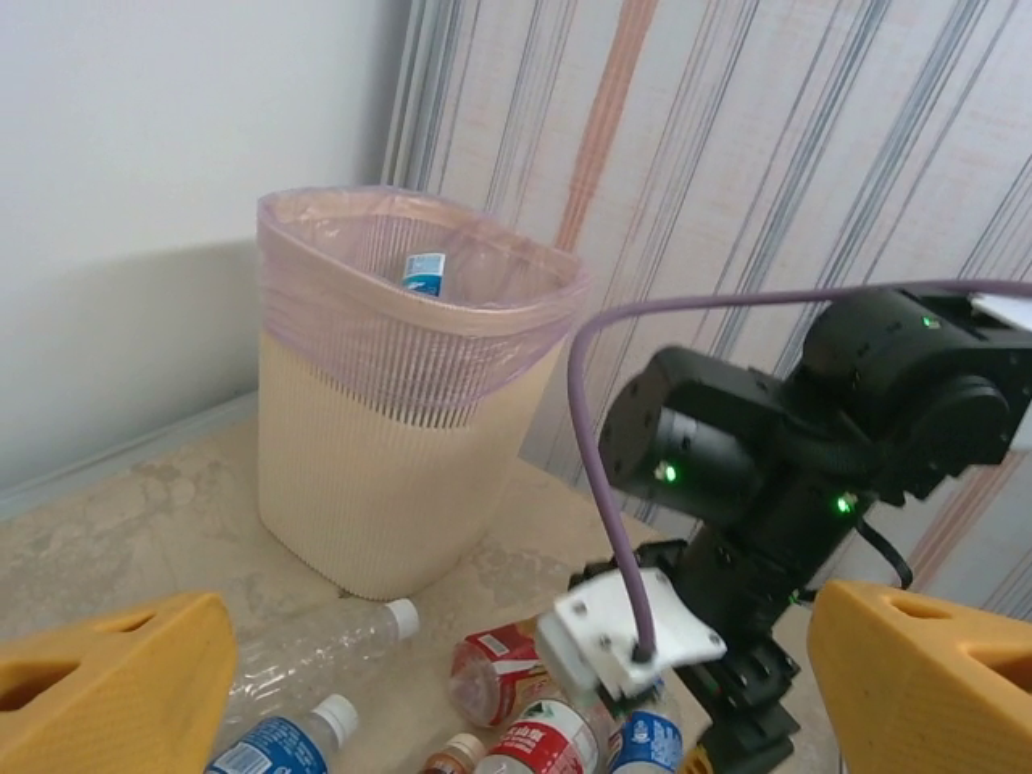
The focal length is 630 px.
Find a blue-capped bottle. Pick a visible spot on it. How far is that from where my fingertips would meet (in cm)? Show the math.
Where the fingertips would meet: at (514, 612), depth ≈ 9.4 cm
Blue-capped bottle: at (650, 734), depth ≈ 45.4 cm
Ahead = object depth - fingertip depth = 45.4 - 9.4 = 36.0 cm
Right of the fingertips ≈ 10.2 cm
Down from the fingertips ≈ 22.1 cm
Total distance = sqrt(ahead^2 + right^2 + down^2) = sqrt(36.0^2 + 10.2^2 + 22.1^2) = 43.5 cm
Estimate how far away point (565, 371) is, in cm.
84.0
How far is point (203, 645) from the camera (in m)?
0.09
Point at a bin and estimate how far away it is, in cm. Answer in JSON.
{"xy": [399, 395], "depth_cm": 45.9}
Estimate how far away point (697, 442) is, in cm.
26.9
